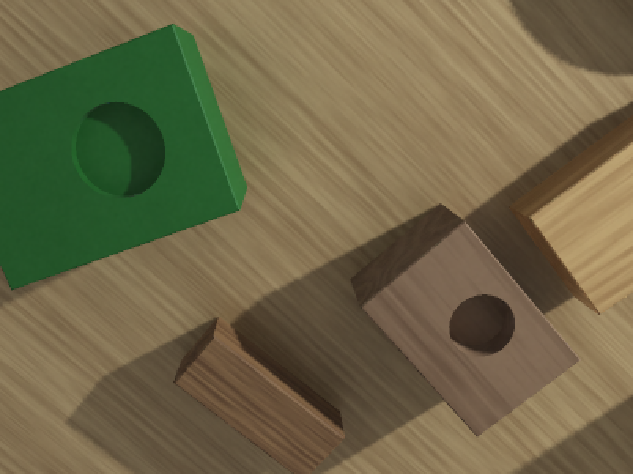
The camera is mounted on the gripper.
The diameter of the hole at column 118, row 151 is 0.029 m.
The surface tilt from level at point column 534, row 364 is 0 deg.
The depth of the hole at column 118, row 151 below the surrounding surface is 0.005 m.
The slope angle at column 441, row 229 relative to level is 89 deg.
